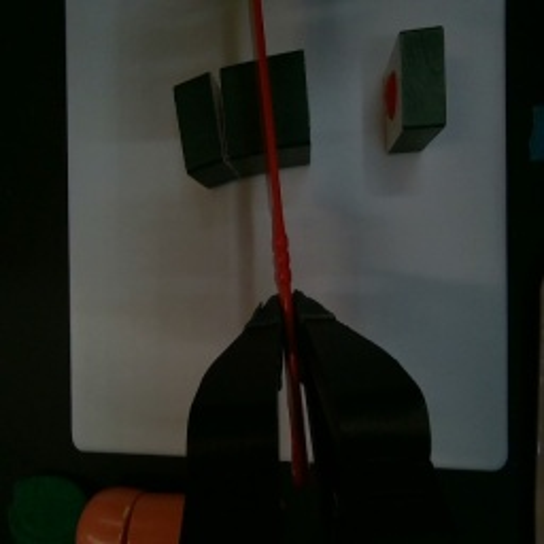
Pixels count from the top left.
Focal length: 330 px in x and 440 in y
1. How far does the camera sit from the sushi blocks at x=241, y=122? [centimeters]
around 17.0 centimeters
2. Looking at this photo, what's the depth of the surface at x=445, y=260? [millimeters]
around 195 millimeters
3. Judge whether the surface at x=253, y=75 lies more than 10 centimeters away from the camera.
yes
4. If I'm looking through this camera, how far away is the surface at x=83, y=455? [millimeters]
around 221 millimeters
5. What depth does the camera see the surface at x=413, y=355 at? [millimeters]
around 197 millimeters
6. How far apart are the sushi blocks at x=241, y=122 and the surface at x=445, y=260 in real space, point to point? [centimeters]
around 13.1 centimeters
